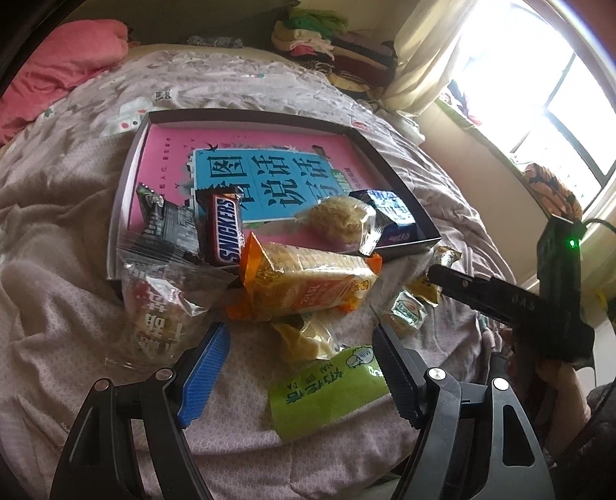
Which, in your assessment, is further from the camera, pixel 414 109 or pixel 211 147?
pixel 414 109

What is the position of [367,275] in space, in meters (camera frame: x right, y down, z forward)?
(0.042, 0.008, 0.150)

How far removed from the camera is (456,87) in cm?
131.0

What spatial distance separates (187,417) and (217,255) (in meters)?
0.104

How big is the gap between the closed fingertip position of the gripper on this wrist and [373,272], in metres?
0.063

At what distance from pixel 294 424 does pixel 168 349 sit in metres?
0.079

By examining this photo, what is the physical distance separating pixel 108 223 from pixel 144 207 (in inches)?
1.82

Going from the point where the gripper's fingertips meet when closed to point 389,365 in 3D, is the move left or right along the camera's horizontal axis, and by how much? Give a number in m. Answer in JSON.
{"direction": "right", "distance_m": 0.036}

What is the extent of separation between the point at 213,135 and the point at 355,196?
183 millimetres

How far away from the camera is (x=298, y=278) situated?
0.119 m

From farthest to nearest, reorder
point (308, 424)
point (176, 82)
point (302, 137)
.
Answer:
point (176, 82) → point (302, 137) → point (308, 424)

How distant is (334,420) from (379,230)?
0.505 feet

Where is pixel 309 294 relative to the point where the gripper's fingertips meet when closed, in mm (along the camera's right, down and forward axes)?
(4, -17, 1)

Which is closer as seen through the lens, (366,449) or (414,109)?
(366,449)

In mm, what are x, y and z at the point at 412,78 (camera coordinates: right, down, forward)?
(782, -1321, 1175)

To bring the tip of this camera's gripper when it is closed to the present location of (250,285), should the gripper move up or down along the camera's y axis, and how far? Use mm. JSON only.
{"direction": "up", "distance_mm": 24}

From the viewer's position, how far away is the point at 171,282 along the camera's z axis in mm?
99

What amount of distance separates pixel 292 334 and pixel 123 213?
5.92 inches

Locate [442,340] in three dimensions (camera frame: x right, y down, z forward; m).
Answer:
(0.135, 0.075, 0.193)

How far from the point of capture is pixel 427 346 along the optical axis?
7.35 inches

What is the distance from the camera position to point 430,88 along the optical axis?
3.770 ft

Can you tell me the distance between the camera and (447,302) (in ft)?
0.728

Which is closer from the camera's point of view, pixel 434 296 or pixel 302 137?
pixel 434 296

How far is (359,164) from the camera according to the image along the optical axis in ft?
1.016

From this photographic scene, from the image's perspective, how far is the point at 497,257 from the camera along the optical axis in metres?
0.347

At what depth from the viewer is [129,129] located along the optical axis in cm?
20.1

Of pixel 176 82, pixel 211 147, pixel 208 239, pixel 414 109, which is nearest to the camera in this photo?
pixel 208 239
